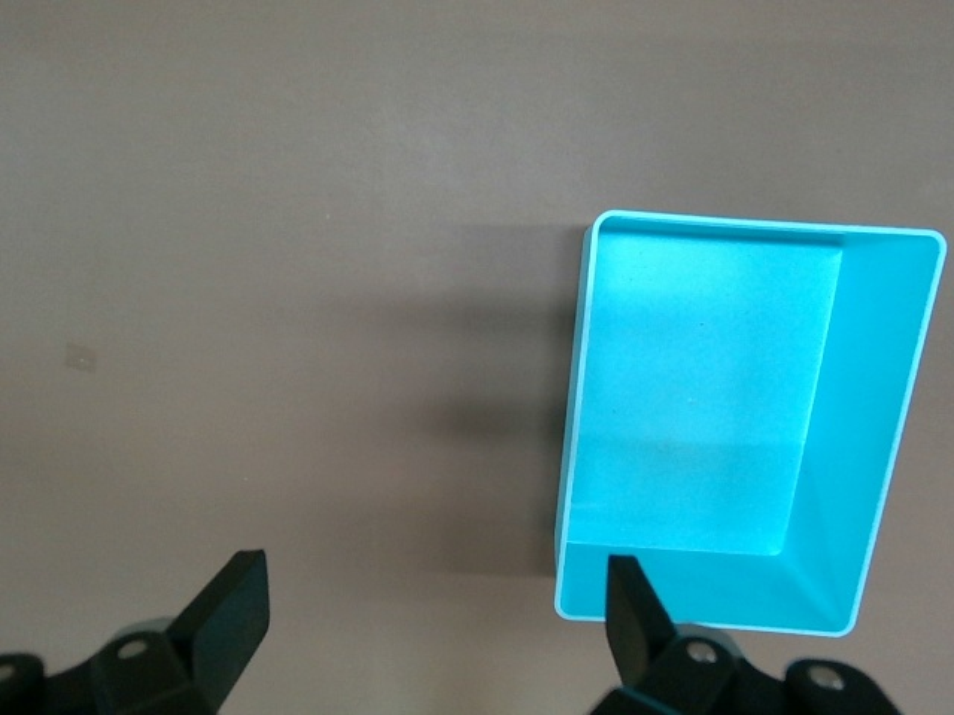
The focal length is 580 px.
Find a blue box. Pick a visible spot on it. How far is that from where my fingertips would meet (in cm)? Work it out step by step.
Where the fingertips would meet: pixel (442, 569), depth ≈ 16.4 cm
Blue box: pixel (747, 350), depth ≈ 51.5 cm
Forward = object depth − fingertip depth = 51.5 − 16.4 = 35.1 cm
Right of the fingertips ≈ 25.0 cm
Down from the fingertips ≈ -6.8 cm
Straight-line distance = √(forward² + right² + down²) = √(35.1² + 25.0² + (-6.8)²) = 43.6 cm
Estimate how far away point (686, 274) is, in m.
0.502
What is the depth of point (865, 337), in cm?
46.7
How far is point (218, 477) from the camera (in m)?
0.551
